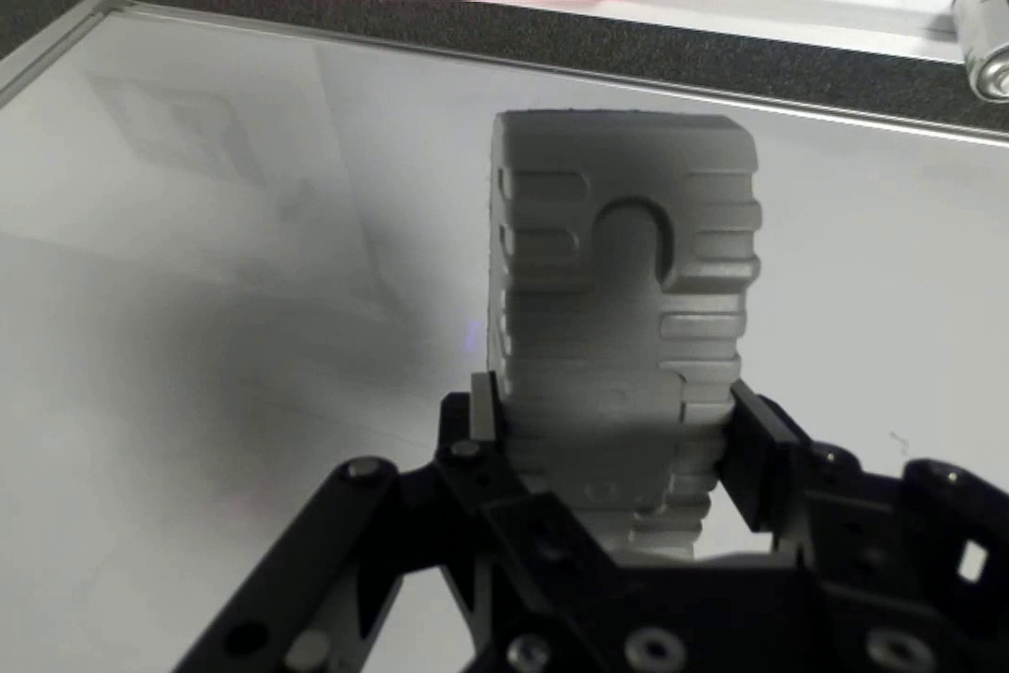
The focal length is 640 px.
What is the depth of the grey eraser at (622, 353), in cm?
15.5
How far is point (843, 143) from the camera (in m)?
0.659
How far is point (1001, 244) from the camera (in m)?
0.568
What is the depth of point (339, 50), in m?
0.765
